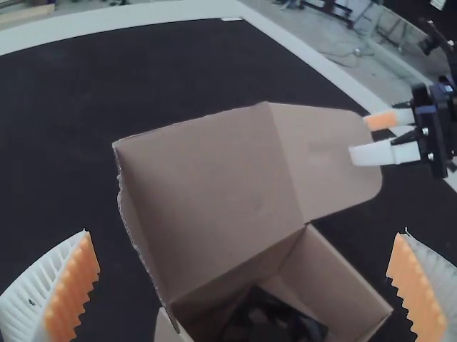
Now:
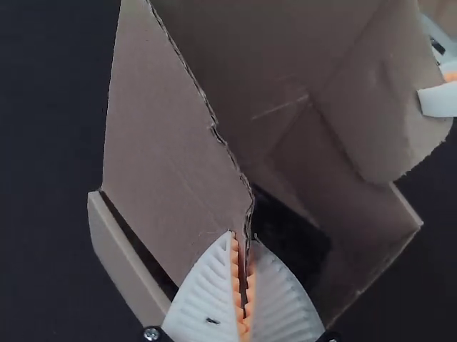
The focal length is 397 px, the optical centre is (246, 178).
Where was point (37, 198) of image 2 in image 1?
[101, 273]
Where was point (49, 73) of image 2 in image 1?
[114, 181]
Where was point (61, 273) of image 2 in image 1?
[115, 326]
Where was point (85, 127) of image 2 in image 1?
hidden
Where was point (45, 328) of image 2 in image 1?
out of view
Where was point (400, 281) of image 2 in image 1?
out of view
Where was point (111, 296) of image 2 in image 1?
out of view
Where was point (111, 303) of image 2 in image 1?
out of view
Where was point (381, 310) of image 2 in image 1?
out of view
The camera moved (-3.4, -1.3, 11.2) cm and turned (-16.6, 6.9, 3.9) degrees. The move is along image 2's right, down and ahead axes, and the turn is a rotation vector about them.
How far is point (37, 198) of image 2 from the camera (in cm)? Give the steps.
Match in image 1: (101, 273)
Lens distortion: too large to triangulate
Depth ≈ 26.5 cm
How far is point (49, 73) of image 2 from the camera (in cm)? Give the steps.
Match in image 1: (114, 181)
Lens distortion: too large to triangulate
Depth ≈ 33.2 cm
